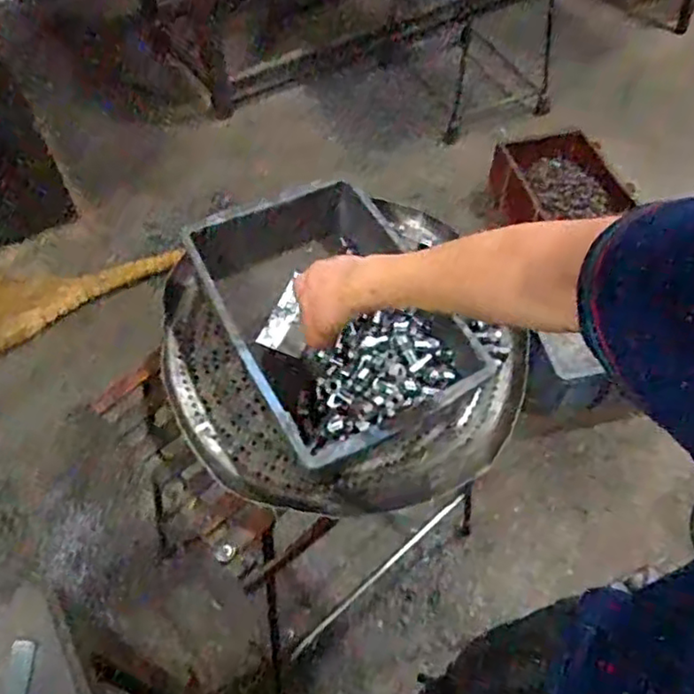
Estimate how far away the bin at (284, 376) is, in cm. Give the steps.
Edges: (268, 203), (398, 433)
Physical size ≈ 27.2 cm
Size in the image = sqrt((398 - 268)^2 + (433 - 203)^2) = 264 px
Focal length ≈ 650 px
Distance = focal length * physical size / size in the image = 650 * 27.2 / 264 = 67.0 cm
